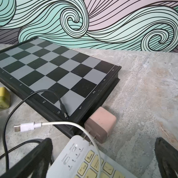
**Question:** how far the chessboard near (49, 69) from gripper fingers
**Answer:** 0.221 m in a straight line.

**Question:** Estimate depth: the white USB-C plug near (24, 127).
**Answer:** Approximately 0.137 m.

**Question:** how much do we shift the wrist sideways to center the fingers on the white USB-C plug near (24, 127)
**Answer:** Maybe 0.103 m left.

